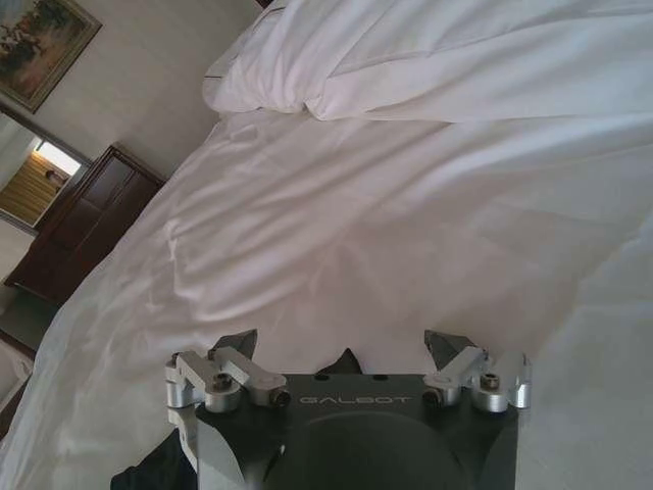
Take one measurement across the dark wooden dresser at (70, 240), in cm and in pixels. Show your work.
True size ≈ 115.1 cm
Opposite edges: (31, 291), (135, 160)
Apparent size = √((135 − 31)² + (291 − 160)²) = 167 px
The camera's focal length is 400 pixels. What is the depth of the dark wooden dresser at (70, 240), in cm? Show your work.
Depth = focal length × true size ÷ apparent size = 400 × 115.1 ÷ 167 = 275.7 cm
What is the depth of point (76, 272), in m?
2.795
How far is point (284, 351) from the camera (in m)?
0.320
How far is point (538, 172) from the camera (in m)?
0.226
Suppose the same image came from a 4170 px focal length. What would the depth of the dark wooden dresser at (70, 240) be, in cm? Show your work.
Depth = focal length × true size ÷ apparent size = 4170 × 115.1 ÷ 167 = 2874.1 cm
